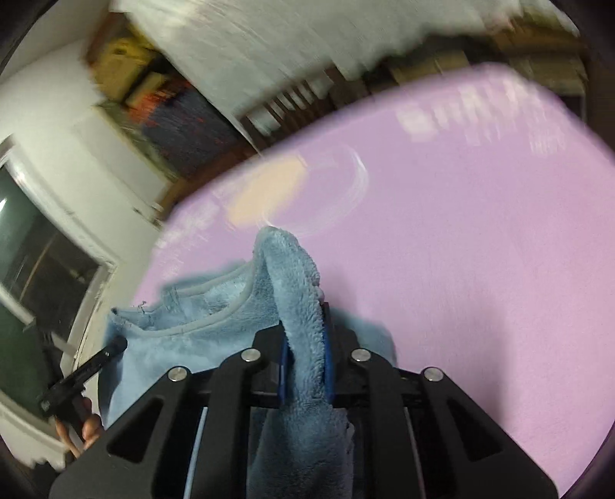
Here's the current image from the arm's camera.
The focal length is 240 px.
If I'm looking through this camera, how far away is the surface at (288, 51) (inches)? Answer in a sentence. The photo places the surface at (288, 51) at a depth of 24.1 inches.
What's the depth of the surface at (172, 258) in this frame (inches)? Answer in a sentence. The distance from the camera to the surface at (172, 258) comes out to 17.3 inches.
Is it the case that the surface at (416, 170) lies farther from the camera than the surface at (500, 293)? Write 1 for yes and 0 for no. 1
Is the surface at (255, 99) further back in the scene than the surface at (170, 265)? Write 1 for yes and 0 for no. 1
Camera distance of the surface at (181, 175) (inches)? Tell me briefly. The surface at (181, 175) sits 51.6 inches from the camera.
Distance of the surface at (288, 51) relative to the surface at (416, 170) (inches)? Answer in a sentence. Between the surface at (416, 170) and the surface at (288, 51), the distance is 29.8 inches.
